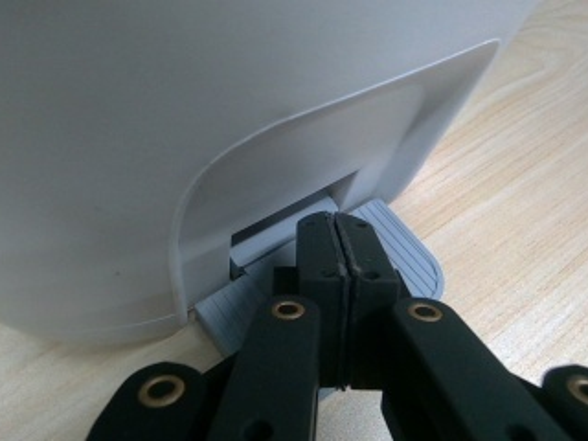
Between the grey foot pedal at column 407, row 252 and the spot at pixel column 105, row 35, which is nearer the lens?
The spot at pixel column 105, row 35, it seems.
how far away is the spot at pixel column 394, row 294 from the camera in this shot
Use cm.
About 7.4 centimetres from the camera.
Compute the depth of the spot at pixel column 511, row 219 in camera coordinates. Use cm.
Close to 15.2 centimetres.
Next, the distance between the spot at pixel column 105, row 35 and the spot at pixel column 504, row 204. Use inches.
Straight line: 6.2 inches.
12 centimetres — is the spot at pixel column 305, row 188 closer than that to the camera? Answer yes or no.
yes
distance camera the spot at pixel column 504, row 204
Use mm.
156 millimetres from the camera.
